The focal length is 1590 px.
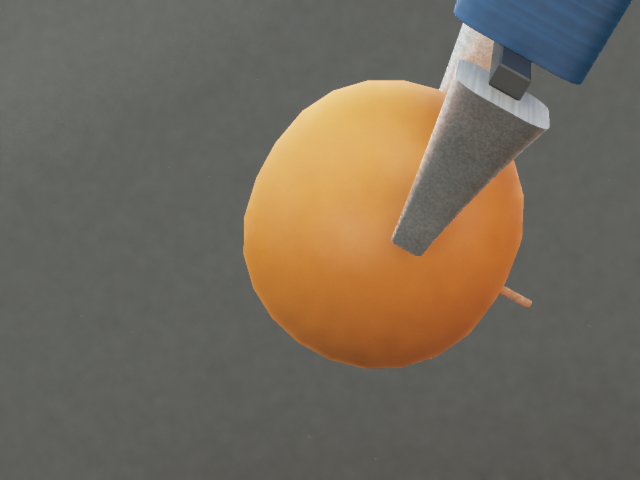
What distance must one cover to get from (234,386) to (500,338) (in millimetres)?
114

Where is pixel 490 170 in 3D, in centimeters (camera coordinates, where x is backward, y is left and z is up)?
(-38.5, -4.1, 1.7)

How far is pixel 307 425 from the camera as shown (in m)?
0.577

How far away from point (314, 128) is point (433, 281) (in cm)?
5.3

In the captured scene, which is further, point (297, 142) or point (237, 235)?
point (237, 235)

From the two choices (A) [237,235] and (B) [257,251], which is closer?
(B) [257,251]

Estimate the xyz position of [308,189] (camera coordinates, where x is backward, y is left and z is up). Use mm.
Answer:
(-420, 3, 13)

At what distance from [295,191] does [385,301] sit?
38mm

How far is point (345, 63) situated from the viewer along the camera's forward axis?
1.100m

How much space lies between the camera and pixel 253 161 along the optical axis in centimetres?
88.6

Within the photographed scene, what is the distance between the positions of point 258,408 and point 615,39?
64.8 centimetres

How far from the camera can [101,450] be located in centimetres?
56.1

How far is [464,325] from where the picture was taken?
43.4 centimetres

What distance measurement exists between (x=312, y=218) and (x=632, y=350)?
0.840ft

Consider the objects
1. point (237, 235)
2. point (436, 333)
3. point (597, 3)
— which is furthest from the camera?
point (237, 235)

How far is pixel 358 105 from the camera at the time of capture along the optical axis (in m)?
0.429

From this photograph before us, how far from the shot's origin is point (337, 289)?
41.9 cm

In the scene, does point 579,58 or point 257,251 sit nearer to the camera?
point 579,58

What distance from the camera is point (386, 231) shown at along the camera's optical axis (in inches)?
16.26

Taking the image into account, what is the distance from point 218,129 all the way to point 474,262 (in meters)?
0.541

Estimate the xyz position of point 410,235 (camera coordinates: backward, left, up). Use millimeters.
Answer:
(-406, -23, 1)

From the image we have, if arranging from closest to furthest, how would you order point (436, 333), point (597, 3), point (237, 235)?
point (597, 3) → point (436, 333) → point (237, 235)

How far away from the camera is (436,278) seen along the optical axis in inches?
16.44
